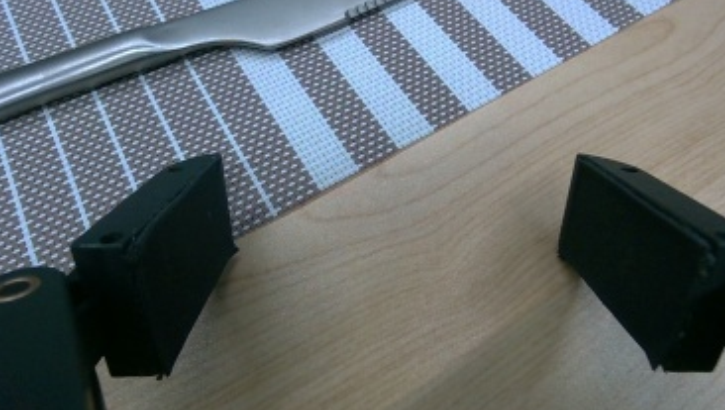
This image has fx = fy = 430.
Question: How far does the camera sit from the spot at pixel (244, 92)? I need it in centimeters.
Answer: It's roughly 11.8 centimeters from the lens.

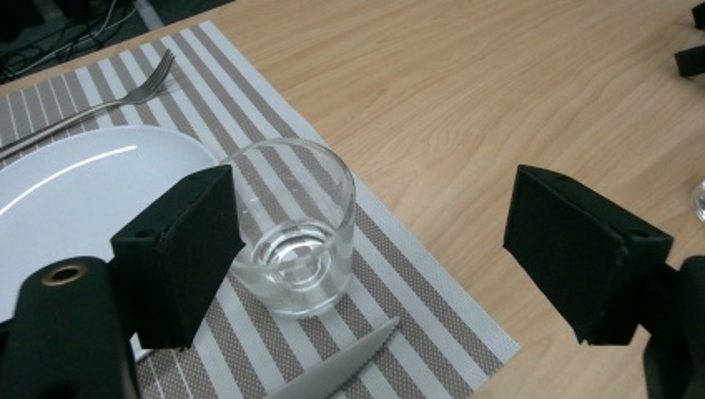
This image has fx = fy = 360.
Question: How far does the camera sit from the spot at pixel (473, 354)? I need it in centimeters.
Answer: It's roughly 20.4 centimeters from the lens.

